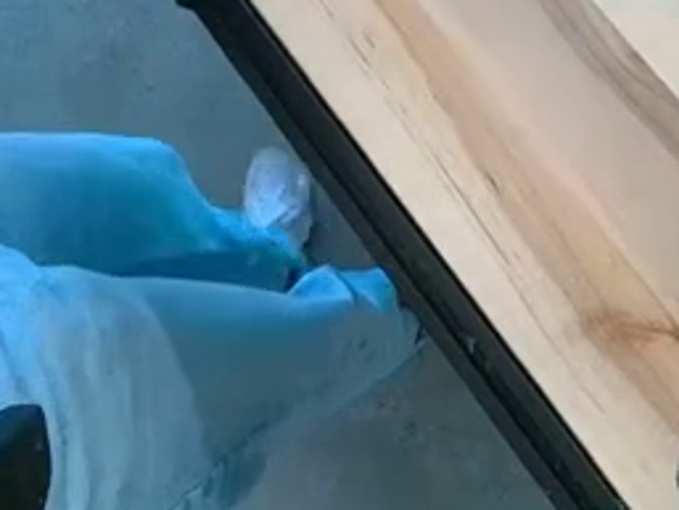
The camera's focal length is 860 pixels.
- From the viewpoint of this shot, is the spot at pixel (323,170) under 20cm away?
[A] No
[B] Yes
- A
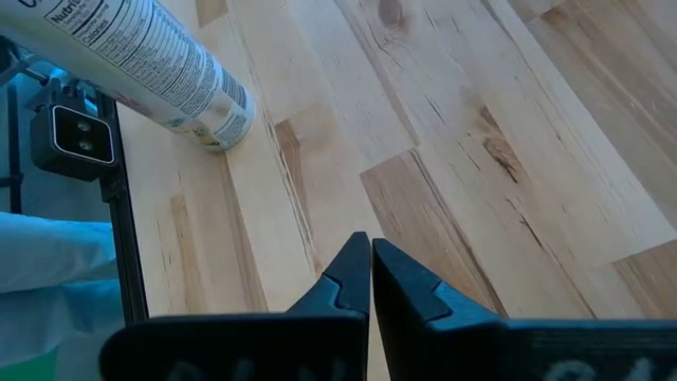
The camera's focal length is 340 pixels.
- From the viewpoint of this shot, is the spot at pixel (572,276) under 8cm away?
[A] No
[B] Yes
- A
